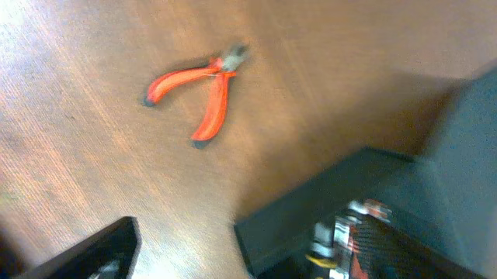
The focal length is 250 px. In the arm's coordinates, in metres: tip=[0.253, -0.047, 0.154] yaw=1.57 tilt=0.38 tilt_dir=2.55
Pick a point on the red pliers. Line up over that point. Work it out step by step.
Red pliers: pixel (221, 68)
Where the gripper would land: (211, 149)
Gap right in the picture ≈ 0.009 m
Gap up in the picture ≈ 0.081 m
Picture right, in the arm's axes = (cos(yaw), sin(yaw)) = (cos(1.57), sin(1.57)) = (0.001, 1.000)
Picture up, in the arm's axes = (-sin(yaw), cos(yaw)) = (-1.000, 0.001)
Move = gap right × picture right + gap up × picture up = 0.009 × (0.001, 1.000) + 0.081 × (-1.000, 0.001) = (-0.081, 0.009) m
Goal = tip + move = (0.253, -0.047) + (-0.081, 0.009) = (0.172, -0.038) m
Length of the move = √((-0.081)² + 0.009²) = 0.081 m
Lined up to begin with (within 0.02 m)? 0.081 ≥ 0.02, so no
